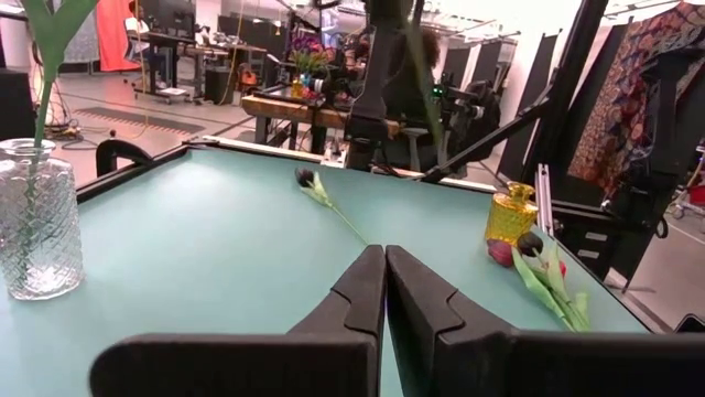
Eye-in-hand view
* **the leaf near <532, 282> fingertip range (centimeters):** 42
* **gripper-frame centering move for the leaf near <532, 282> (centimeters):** right: 22 / down: 20
